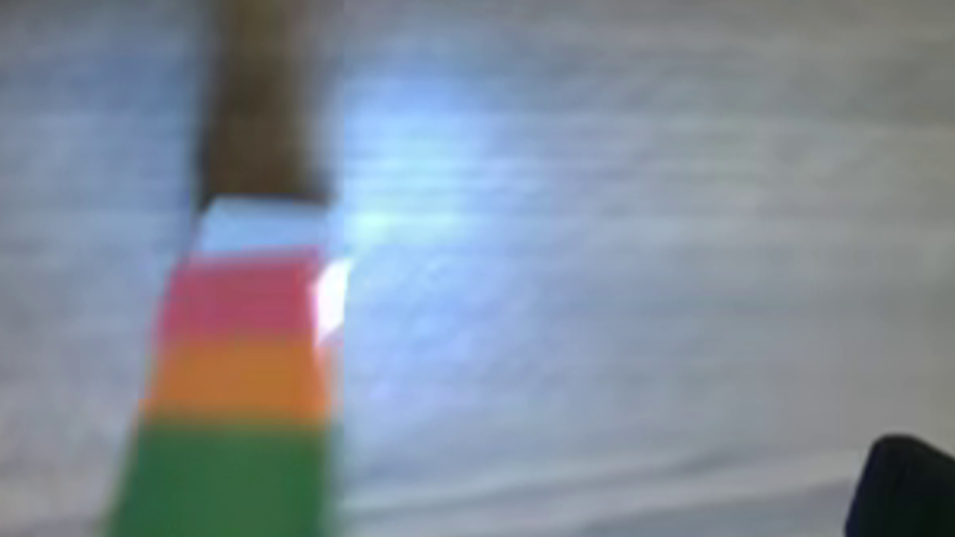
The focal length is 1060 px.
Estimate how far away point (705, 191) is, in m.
0.209
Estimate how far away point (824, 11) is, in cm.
19.7
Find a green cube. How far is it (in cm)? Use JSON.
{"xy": [226, 487], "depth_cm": 12.2}
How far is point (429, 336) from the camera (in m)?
0.219
